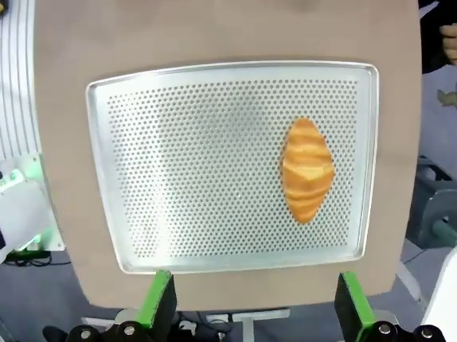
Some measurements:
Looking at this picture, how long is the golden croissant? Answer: 14.1 cm
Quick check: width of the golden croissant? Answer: 6.8 cm
